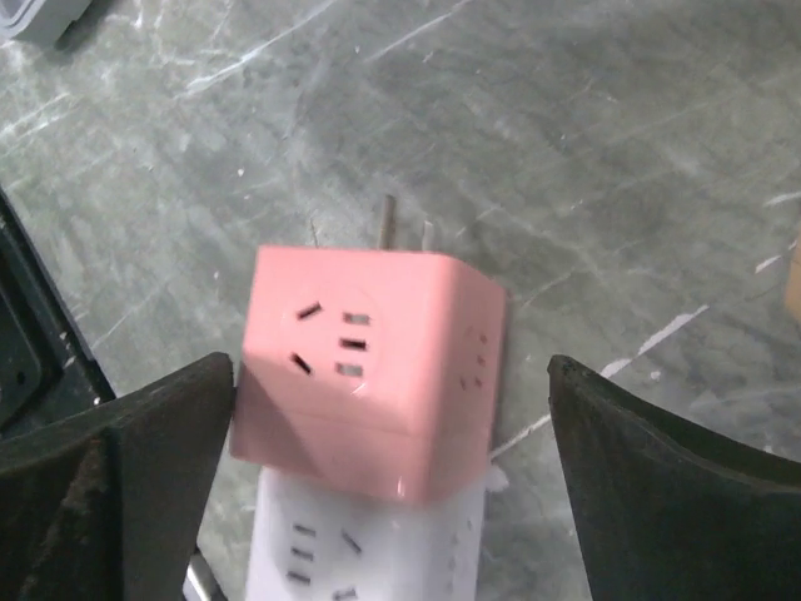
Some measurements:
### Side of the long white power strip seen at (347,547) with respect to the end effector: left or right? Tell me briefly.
Left.

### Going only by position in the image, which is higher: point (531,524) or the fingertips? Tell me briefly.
The fingertips are higher in the image.

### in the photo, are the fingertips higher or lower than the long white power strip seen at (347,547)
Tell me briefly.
In the photo, the fingertips appear higher than the long white power strip seen at (347,547).

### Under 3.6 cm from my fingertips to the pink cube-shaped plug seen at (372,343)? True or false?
true

